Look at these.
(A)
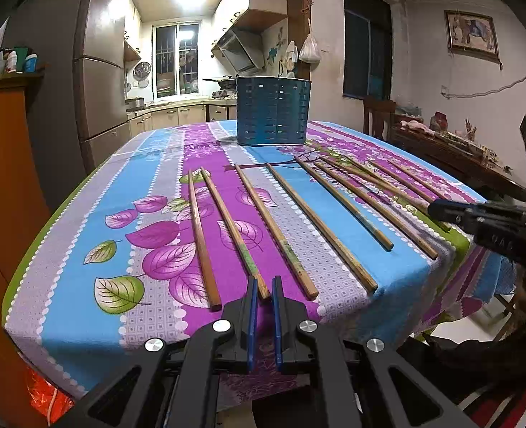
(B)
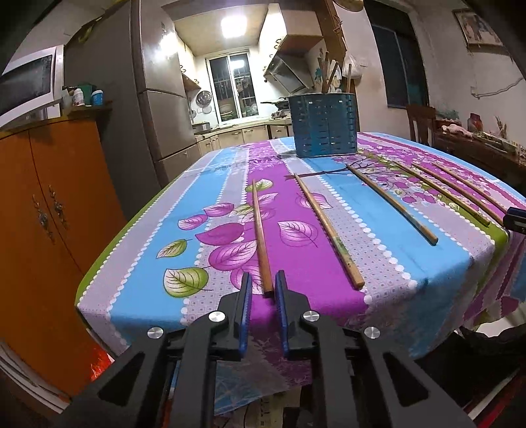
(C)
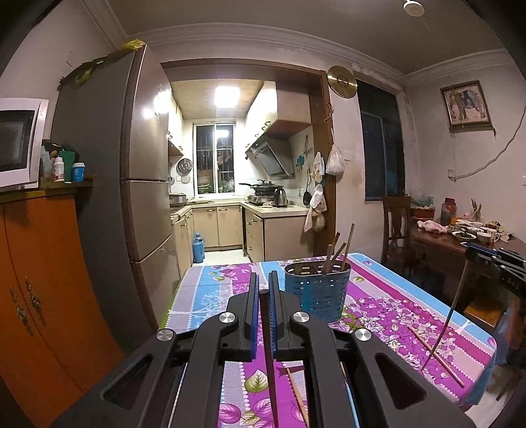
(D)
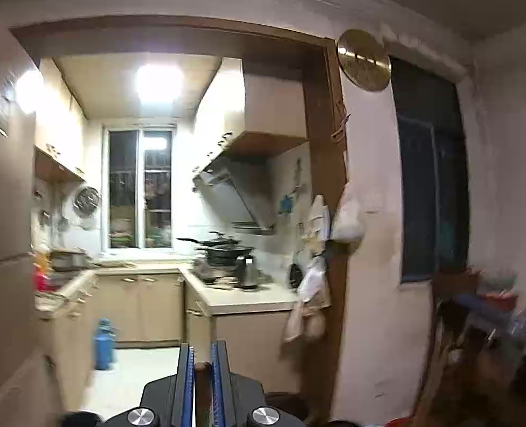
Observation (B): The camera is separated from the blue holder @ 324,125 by 0.38 m.
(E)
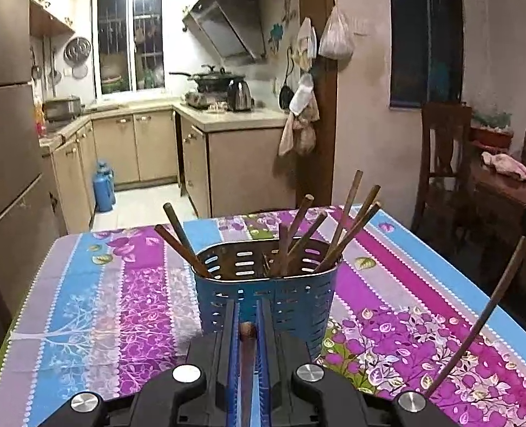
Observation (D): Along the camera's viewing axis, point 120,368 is 2.33 m out.
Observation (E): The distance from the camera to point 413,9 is 1.55 m.
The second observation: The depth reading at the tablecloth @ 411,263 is 0.12 m.
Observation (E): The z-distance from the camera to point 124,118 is 2.76 m.
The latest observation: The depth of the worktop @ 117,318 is 0.44 m.
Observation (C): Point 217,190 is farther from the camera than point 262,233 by 1.70 m.
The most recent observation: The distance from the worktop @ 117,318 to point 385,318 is 0.39 m.
